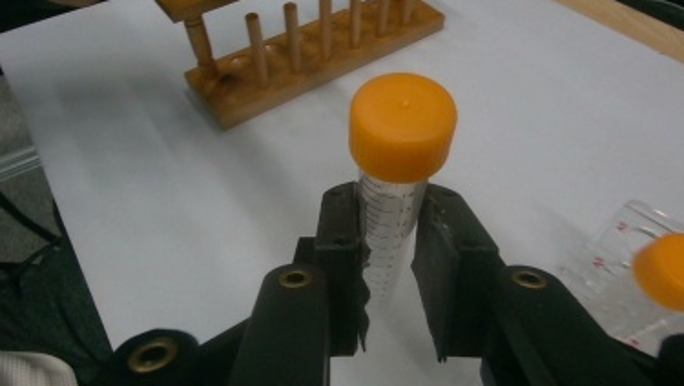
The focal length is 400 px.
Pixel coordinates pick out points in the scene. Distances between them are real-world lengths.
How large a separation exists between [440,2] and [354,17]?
0.147 m

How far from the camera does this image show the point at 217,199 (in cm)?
27.1

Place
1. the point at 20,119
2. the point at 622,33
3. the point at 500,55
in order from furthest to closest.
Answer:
the point at 20,119, the point at 622,33, the point at 500,55

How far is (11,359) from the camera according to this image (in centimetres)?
25.2

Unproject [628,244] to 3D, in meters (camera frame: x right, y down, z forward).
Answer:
(0.126, 0.023, 0.170)

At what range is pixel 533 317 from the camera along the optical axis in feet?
0.199

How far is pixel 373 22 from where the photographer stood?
0.371m

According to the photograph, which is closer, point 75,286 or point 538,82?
point 75,286

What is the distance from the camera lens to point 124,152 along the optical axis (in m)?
0.297

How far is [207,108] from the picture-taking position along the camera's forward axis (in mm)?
314

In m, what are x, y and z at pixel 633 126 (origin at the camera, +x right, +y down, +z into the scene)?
(0.234, -0.053, 0.310)

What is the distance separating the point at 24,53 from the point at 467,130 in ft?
1.331

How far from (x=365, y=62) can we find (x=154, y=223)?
22.0 cm

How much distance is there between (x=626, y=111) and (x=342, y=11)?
0.266 metres

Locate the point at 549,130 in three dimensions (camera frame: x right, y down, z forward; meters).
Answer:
(0.164, -0.050, 0.308)

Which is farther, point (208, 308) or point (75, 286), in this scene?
point (75, 286)

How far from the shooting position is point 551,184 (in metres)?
0.277

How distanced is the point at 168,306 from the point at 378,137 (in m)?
0.211

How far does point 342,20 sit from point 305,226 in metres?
0.219

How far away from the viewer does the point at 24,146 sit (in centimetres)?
118.7

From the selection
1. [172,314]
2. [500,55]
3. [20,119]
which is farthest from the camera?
[20,119]

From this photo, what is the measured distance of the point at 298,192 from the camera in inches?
10.78

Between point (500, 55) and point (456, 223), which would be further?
point (500, 55)
